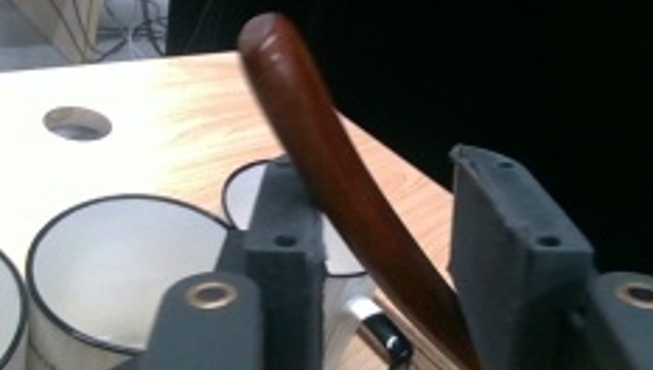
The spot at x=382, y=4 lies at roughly 58 inches from the camera.
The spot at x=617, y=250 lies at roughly 46 inches from the camera.
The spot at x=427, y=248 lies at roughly 19 inches from the camera.
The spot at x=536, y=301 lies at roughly 3 inches from the camera.
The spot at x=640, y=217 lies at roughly 45 inches from the camera.
